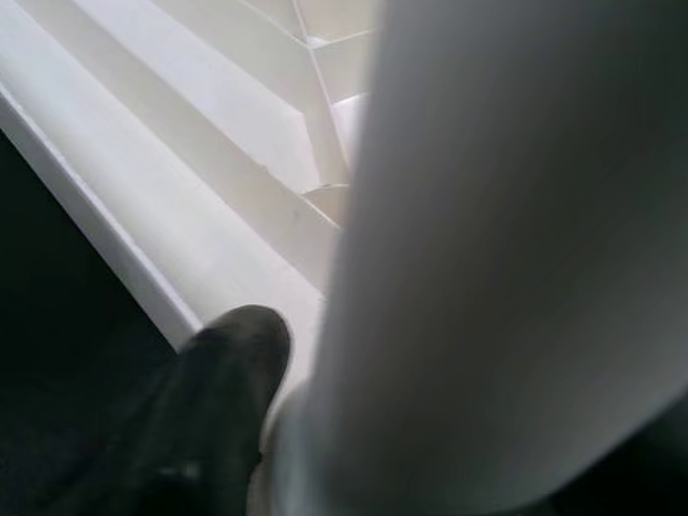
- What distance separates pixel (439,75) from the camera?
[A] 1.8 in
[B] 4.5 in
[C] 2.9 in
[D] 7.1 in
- [C] 2.9 in
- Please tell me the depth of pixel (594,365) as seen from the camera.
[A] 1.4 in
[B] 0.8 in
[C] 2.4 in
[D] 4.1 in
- [C] 2.4 in
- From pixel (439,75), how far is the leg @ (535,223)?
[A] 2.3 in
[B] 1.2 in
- [B] 1.2 in
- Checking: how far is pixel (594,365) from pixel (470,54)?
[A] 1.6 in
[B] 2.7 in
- [A] 1.6 in
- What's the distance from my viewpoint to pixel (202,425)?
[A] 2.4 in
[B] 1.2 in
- [A] 2.4 in
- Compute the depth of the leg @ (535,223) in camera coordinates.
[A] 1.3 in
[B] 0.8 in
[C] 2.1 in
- [C] 2.1 in
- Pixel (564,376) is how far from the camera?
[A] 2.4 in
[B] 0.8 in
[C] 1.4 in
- [A] 2.4 in
